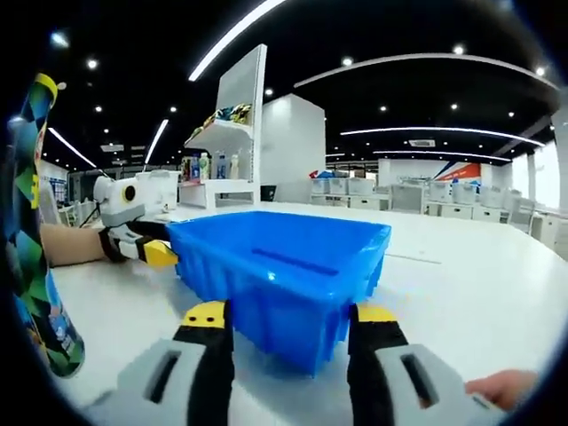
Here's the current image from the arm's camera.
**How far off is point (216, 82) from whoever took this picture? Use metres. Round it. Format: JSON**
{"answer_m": 2.57}

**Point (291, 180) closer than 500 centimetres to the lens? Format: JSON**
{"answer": true}

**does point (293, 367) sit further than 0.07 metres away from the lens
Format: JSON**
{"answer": true}

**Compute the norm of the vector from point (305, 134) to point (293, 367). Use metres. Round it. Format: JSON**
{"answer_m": 3.42}

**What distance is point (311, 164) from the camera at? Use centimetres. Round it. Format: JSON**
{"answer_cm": 329}

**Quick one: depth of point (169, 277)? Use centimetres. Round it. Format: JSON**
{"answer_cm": 21}

